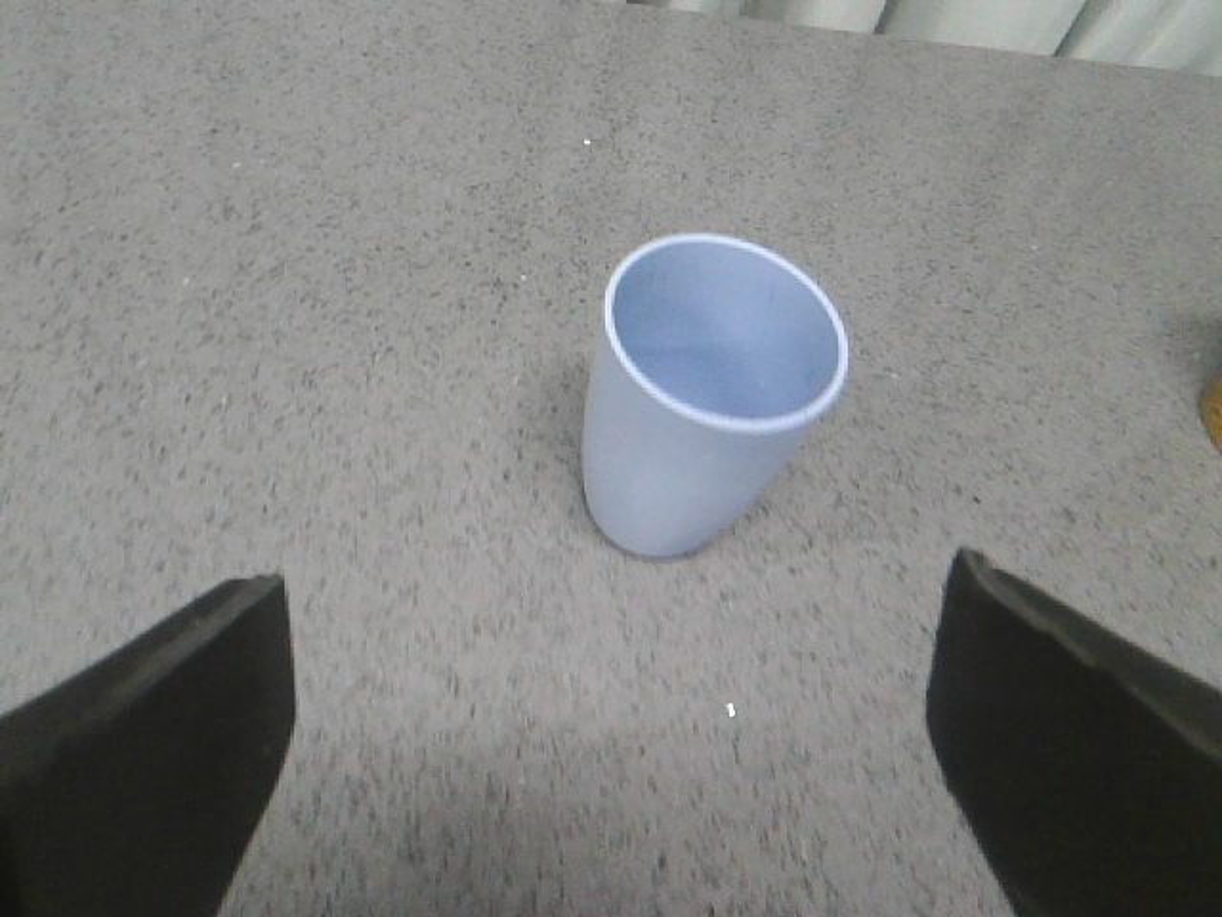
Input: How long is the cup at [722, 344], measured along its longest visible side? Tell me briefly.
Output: Along its longest axis, the cup at [722, 344] measures 11.4 cm.
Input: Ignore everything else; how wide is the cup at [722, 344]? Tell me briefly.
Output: The cup at [722, 344] is approximately 7.0 cm in width.
